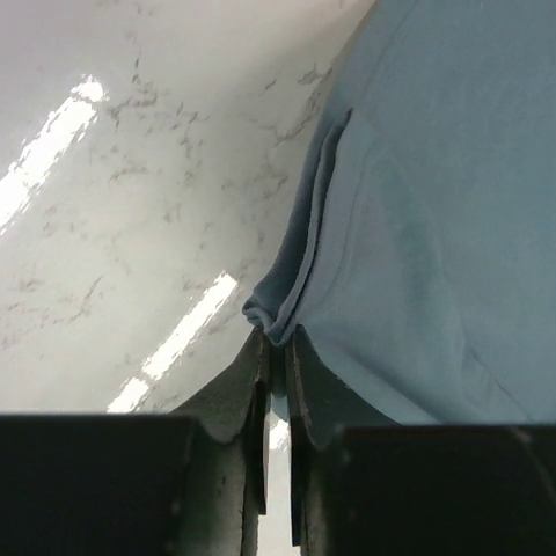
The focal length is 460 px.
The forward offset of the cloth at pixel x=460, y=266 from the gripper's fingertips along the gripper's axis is 112 mm.
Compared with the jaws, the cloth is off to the right.
